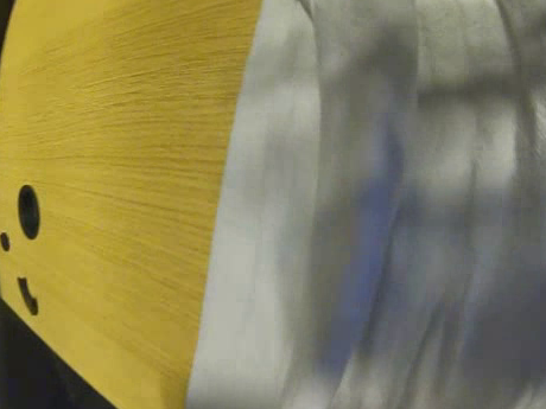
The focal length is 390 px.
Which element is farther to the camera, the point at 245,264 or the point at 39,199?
the point at 39,199

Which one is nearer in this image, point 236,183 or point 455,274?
point 455,274

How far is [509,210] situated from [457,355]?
0.057m

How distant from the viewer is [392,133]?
126mm

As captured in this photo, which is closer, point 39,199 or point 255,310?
point 255,310

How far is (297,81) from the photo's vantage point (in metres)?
0.150

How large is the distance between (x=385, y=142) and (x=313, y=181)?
0.109 feet

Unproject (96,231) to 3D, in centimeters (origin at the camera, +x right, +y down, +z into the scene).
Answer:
(-12.2, 1.8, 24.4)

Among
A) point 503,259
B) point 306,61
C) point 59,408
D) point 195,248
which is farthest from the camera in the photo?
point 59,408

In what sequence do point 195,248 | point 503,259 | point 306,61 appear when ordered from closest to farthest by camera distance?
point 503,259 → point 306,61 → point 195,248

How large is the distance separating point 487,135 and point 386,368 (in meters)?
0.100

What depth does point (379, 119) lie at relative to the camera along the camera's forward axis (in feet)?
0.419

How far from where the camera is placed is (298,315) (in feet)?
0.483

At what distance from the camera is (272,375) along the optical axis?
156 millimetres

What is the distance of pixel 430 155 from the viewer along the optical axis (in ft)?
0.402

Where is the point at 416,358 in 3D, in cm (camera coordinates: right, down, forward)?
(5.4, 5.8, 11.9)

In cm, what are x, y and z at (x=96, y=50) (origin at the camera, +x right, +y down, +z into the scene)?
(-11.8, -13.9, 24.1)

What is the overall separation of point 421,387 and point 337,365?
0.111 feet

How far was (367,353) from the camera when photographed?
12.9 cm

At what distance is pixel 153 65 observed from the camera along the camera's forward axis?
0.209m

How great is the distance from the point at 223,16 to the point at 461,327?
193mm

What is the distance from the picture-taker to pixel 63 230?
0.884ft

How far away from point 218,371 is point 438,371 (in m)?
0.113
